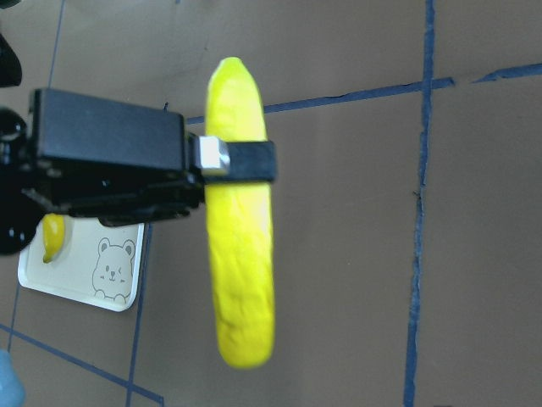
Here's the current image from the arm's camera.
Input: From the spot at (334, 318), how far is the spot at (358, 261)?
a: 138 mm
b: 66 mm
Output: b
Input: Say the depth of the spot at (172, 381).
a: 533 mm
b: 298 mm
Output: a
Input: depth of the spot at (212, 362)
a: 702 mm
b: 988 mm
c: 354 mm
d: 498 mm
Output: d
